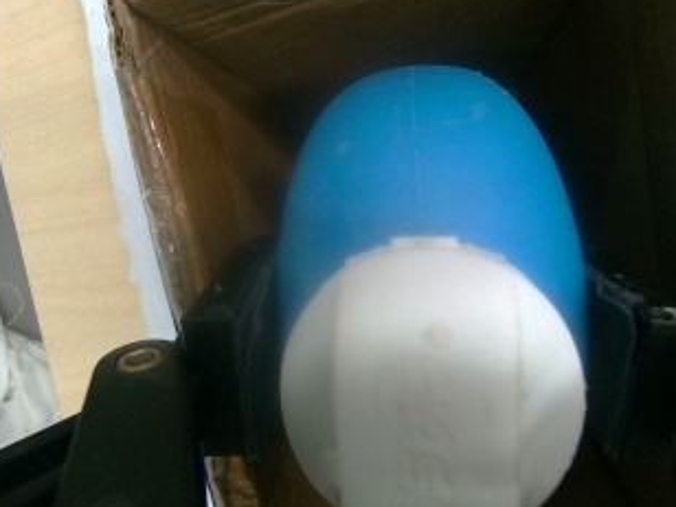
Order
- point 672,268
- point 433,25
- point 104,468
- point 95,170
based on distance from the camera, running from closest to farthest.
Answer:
point 104,468, point 672,268, point 433,25, point 95,170

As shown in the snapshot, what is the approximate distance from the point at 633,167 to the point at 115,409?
0.365ft

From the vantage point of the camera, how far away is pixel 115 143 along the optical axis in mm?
280

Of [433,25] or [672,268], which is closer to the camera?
[672,268]

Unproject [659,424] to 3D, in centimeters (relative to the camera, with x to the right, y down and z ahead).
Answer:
(5.3, 2.8, 7.4)

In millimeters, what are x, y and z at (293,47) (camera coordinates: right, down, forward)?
(-10, -46, 107)

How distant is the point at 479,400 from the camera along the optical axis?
59 millimetres

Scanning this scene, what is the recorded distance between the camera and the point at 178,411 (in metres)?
0.064

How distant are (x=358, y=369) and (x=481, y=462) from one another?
0.063ft

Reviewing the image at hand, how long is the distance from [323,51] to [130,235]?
21.0 cm

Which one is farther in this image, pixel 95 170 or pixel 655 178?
pixel 95 170

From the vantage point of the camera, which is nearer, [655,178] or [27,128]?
[655,178]

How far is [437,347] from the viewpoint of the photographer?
0.197 ft

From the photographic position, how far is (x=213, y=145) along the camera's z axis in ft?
0.354

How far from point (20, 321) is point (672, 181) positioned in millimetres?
1272

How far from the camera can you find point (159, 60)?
9.1cm

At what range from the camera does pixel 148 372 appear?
0.234 feet

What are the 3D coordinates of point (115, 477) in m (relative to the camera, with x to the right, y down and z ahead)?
(-0.025, 0.025, 0.054)

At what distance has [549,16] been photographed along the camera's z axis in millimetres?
125

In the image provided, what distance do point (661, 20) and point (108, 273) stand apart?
295mm

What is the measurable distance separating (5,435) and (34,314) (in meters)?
0.272

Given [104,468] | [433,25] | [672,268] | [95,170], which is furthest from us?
[95,170]

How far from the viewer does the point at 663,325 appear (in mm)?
67
